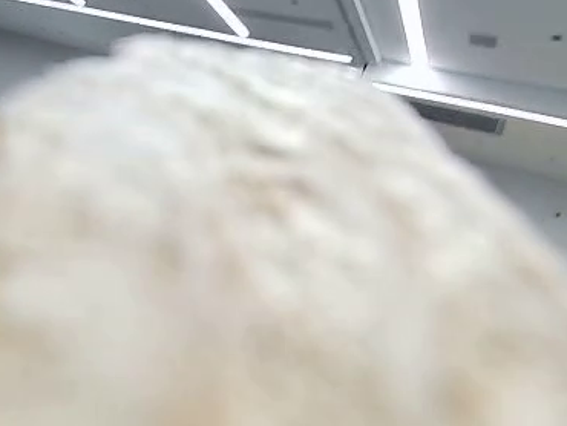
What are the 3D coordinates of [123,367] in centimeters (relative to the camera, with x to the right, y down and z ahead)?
(-2.3, 2.2, 6.2)

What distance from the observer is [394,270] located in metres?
0.08

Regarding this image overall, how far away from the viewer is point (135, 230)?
7.8cm

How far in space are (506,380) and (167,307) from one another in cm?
5.6

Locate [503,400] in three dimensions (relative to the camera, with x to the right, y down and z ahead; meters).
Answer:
(0.034, 0.030, 0.073)

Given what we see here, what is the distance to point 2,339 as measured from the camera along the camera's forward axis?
0.06m

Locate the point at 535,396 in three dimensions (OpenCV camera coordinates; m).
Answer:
(0.040, 0.030, 0.076)

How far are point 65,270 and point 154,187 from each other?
2.2cm

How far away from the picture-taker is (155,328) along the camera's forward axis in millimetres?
73

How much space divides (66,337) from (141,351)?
1.1cm

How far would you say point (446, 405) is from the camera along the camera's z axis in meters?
0.07

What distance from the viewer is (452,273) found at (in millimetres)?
88

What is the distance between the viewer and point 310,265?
83 mm

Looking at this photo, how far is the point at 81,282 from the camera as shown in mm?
68

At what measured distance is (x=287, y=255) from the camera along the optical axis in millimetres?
83

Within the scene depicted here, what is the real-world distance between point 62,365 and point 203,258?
0.03 meters
